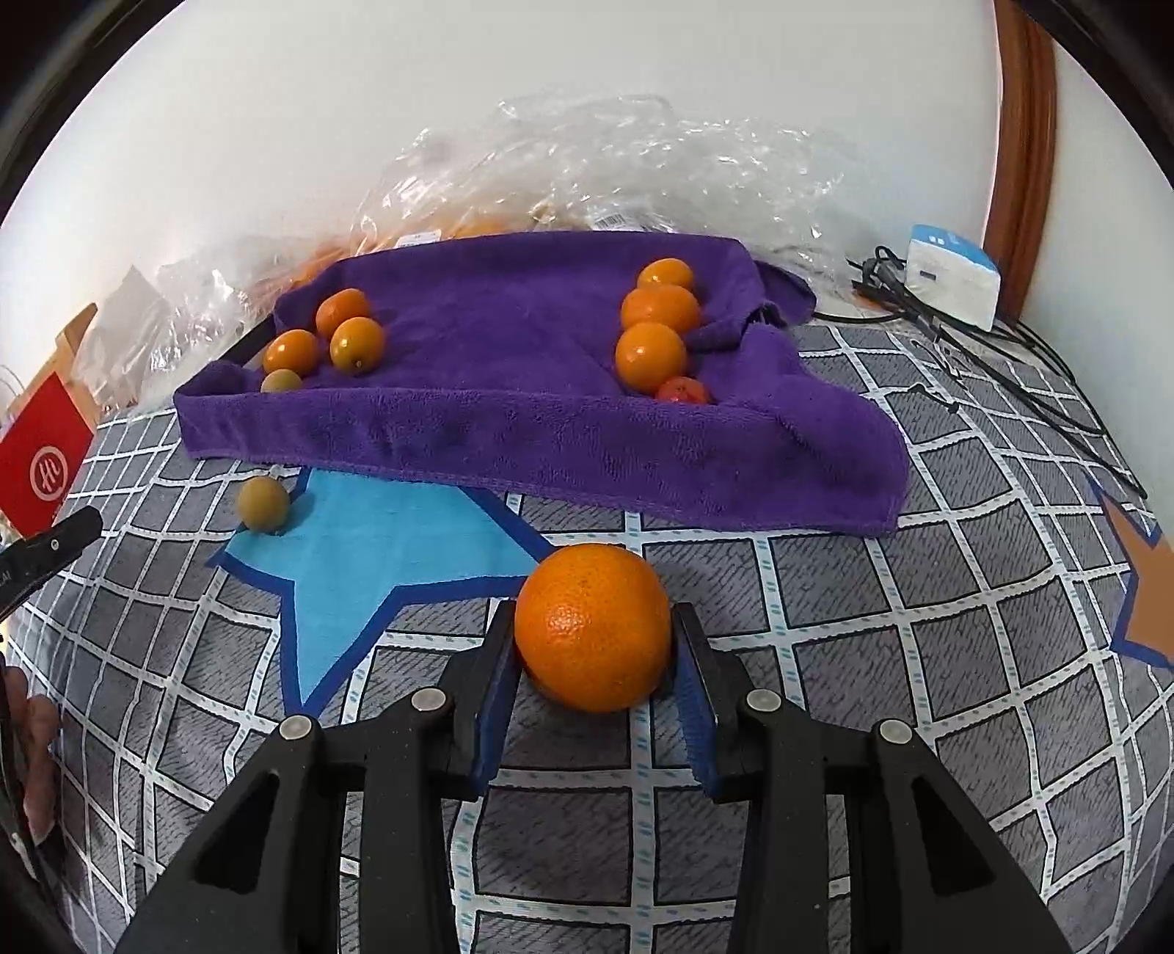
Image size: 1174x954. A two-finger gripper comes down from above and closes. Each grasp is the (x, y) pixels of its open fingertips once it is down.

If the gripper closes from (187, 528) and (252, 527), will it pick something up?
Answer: No

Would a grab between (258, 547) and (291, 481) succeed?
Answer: Yes

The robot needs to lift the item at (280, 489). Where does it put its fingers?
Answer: [[230, 509], [321, 518]]

